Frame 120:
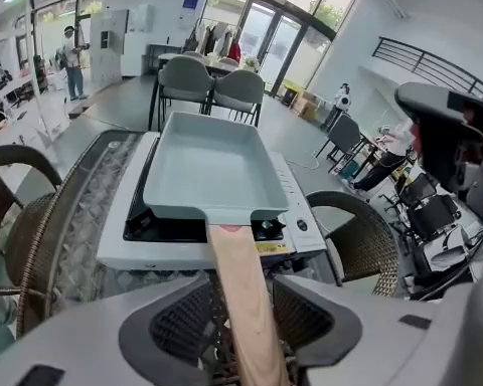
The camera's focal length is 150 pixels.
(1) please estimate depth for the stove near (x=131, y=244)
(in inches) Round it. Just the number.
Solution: 6
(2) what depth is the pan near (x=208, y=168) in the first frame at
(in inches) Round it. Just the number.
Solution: 10
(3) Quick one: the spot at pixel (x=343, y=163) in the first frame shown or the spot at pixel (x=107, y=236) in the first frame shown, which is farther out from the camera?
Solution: spot at pixel (x=343, y=163) in the first frame shown
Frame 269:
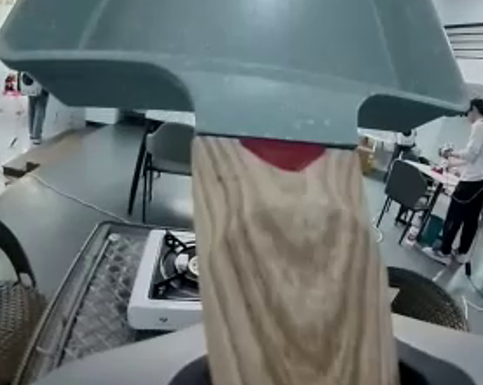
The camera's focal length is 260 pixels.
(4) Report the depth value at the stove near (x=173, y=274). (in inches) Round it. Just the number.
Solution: 23
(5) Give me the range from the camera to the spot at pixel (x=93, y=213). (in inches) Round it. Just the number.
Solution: 77
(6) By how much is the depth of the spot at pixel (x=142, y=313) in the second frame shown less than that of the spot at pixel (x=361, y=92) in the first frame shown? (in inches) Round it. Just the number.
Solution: 130
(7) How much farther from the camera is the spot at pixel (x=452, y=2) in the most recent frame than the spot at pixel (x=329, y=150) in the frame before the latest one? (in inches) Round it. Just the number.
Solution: 35
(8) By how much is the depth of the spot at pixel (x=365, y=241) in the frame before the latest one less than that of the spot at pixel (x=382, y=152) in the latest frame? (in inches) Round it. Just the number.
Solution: 166
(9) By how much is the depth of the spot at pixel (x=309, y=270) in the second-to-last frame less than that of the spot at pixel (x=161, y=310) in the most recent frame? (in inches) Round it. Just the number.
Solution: 7
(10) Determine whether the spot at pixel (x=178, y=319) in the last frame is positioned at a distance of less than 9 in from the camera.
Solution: no
